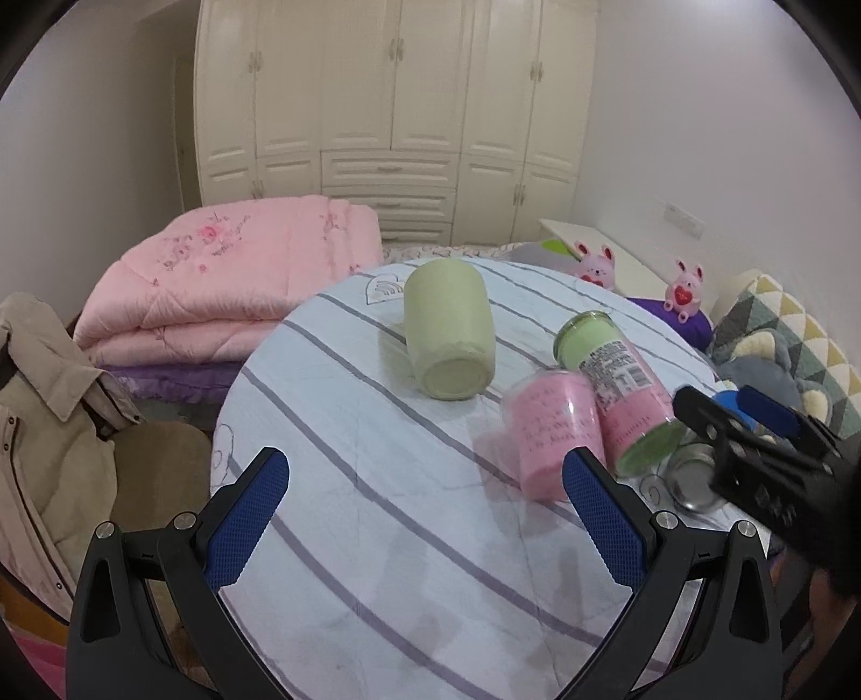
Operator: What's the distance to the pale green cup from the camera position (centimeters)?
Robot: About 23.2 centimeters.
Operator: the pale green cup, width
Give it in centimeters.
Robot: About 6.9 centimeters.
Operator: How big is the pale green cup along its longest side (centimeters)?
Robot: About 12.2 centimeters.
